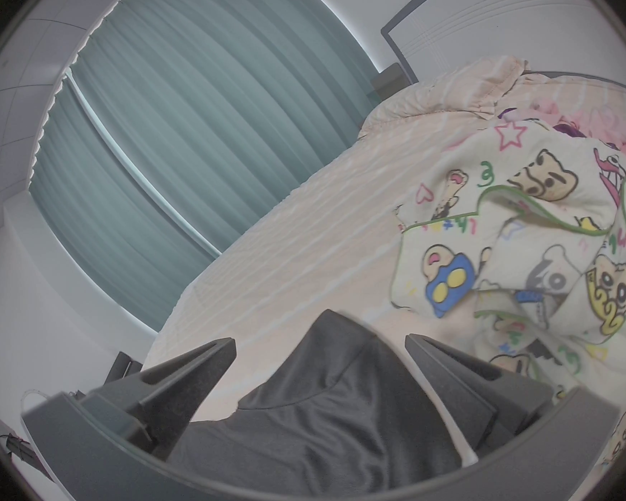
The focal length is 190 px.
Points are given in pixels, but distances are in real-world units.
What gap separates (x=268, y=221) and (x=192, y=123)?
0.949 metres

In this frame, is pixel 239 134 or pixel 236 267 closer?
pixel 236 267

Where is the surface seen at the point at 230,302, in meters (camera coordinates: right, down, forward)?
(-0.222, 0.139, 0.464)

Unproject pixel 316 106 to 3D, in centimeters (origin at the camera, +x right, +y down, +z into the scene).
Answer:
(2.2, -94.7, 103.4)

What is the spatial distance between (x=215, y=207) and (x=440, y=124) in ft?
4.547

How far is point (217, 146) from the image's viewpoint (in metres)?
1.060

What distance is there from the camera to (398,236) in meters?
0.238

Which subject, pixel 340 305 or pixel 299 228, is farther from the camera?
pixel 299 228

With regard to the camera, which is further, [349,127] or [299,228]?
[349,127]

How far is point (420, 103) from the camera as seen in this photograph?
42.9cm

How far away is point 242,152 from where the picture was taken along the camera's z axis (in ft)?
3.642

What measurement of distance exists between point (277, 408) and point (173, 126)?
5.120 ft

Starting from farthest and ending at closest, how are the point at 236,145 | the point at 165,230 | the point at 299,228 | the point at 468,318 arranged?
1. the point at 165,230
2. the point at 236,145
3. the point at 299,228
4. the point at 468,318

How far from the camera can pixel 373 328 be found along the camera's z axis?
0.572 ft

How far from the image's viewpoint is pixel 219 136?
40.51 inches

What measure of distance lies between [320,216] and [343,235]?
14.9 cm

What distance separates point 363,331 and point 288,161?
1248 mm

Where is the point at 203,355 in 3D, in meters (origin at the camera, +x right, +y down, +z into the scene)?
(-0.048, 0.045, 0.067)

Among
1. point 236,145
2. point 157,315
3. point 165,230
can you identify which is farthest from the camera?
point 157,315

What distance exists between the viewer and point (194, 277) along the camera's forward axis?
150.9 cm

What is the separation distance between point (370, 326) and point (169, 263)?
1812mm

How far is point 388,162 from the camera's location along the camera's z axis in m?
0.424

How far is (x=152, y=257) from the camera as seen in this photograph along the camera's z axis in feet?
4.437
